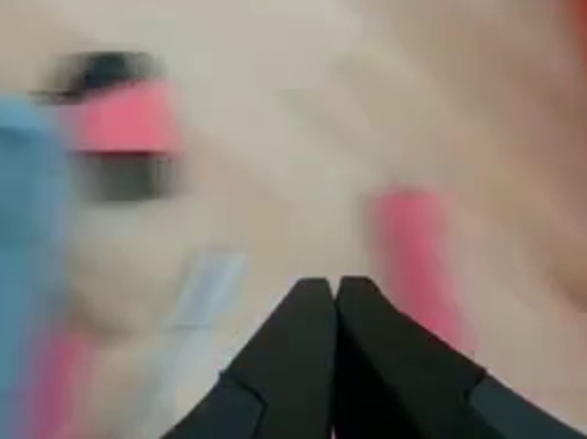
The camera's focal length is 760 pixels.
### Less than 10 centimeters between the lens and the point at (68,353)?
no

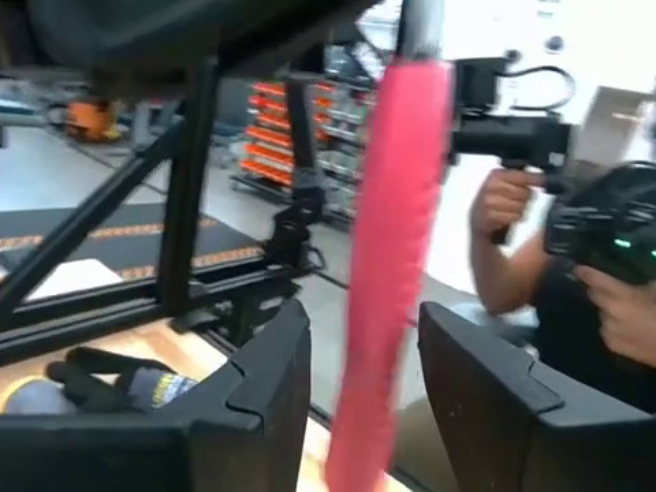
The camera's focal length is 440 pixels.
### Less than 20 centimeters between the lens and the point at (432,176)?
yes

